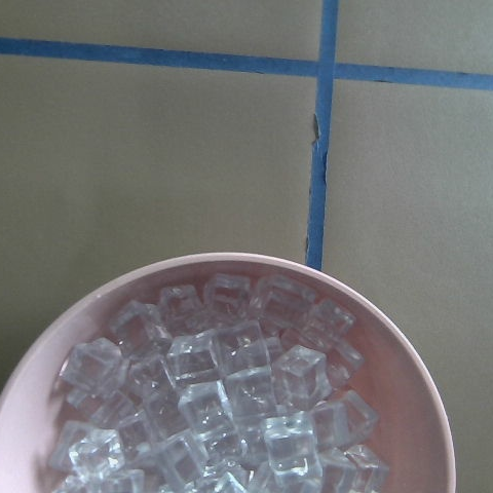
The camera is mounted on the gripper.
The physical width of the ice near (300,370) comes out to 1.1 inches.
